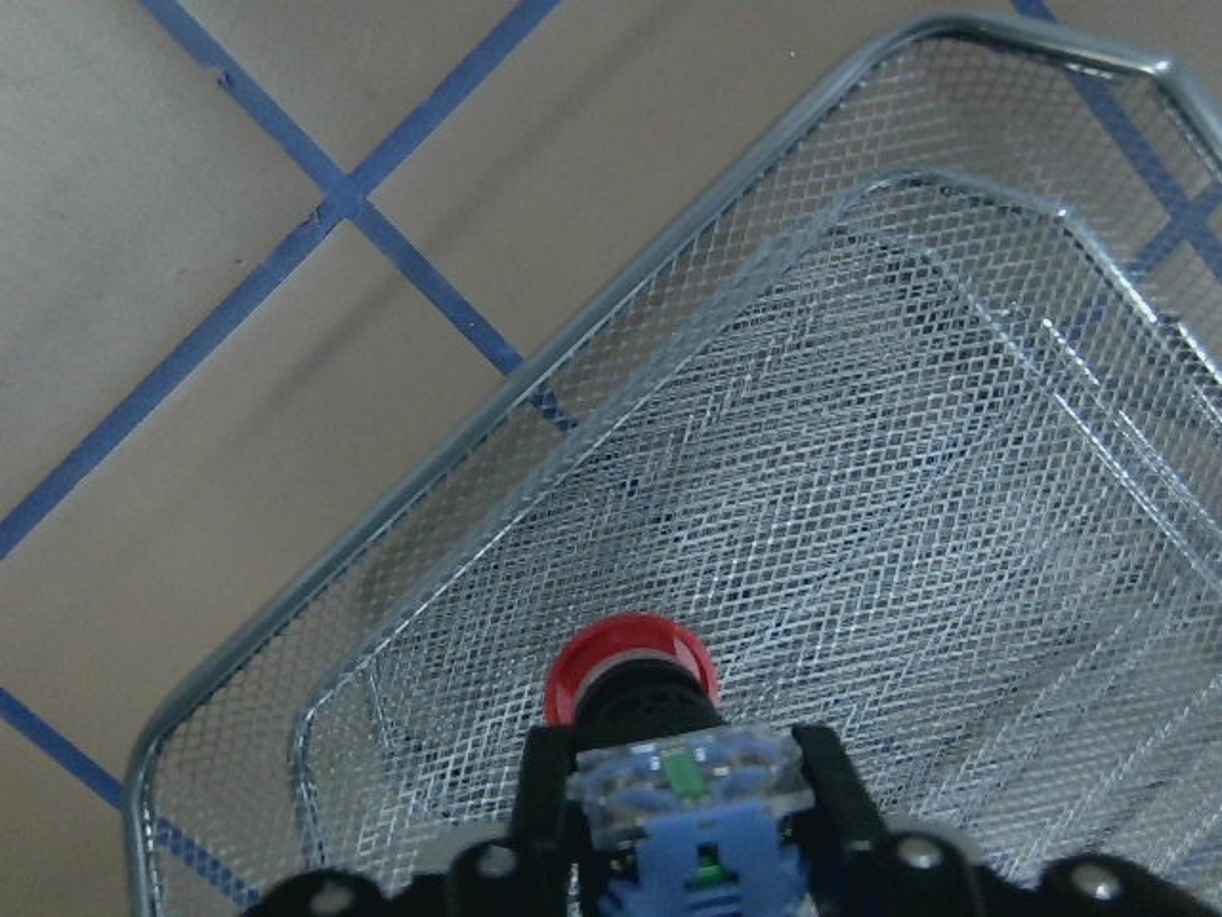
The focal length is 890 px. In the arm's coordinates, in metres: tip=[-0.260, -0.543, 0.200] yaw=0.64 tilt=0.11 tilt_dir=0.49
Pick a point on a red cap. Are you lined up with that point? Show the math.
Red cap: at (634, 635)
Where the gripper would land: (680, 778)
Error right in the image ≈ -0.003 m
Error up in the image ≈ 0.014 m
Image right, in the arm's axes = (cos(yaw), sin(yaw)) = (cos(0.64), sin(0.64)) = (0.802, 0.597)
Image up, in the arm's axes = (-sin(yaw), cos(yaw)) = (-0.597, 0.802)
Move = error right · image right + error up · image up = -0.003 · (0.802, 0.597) + 0.014 · (-0.597, 0.802) = (-0.011, 0.009) m
New position = tip + move = (-0.260, -0.543) + (-0.011, 0.009) = (-0.271, -0.534) m
Distance to move = √((-0.011)² + 0.009²) = 0.014 m
Lined up (within 0.02 m)? 0.014 < 0.02, so yes
